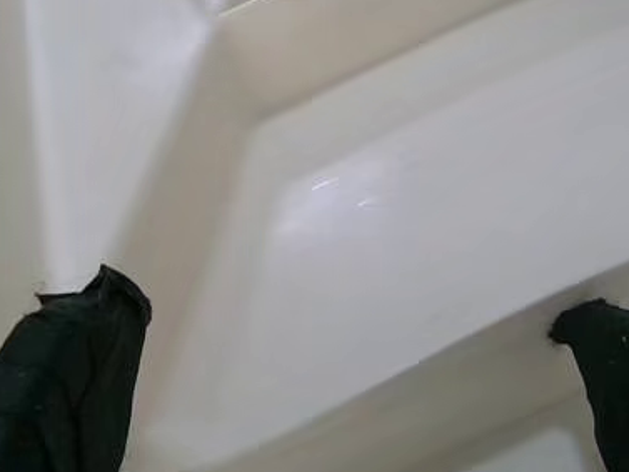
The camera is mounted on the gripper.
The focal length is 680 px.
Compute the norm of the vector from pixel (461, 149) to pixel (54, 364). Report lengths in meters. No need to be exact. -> 0.11
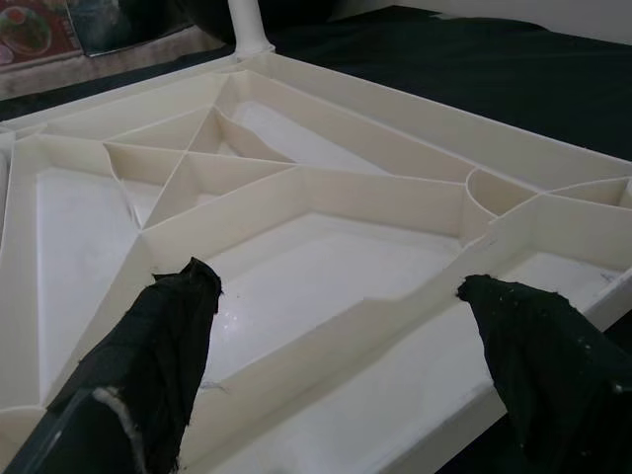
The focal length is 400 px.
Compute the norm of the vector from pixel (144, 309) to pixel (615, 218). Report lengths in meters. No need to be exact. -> 0.17
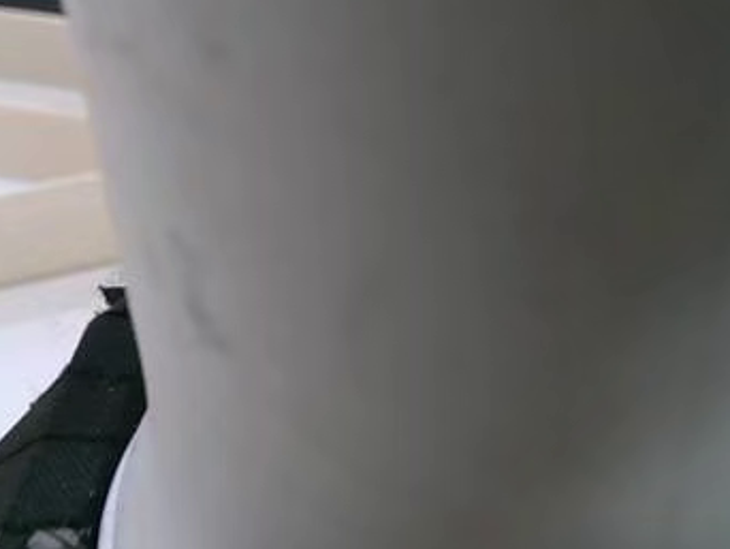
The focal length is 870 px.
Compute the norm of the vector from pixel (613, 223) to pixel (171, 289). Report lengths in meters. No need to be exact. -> 0.03
